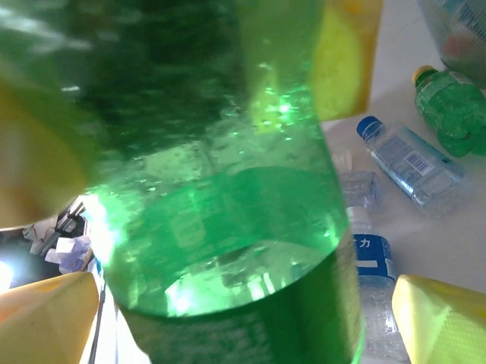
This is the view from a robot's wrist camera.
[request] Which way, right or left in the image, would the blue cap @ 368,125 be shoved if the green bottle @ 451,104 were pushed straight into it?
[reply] left
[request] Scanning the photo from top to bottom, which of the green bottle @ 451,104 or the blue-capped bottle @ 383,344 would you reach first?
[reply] the green bottle
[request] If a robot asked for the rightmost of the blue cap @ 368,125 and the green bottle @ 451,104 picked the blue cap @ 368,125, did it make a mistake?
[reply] yes
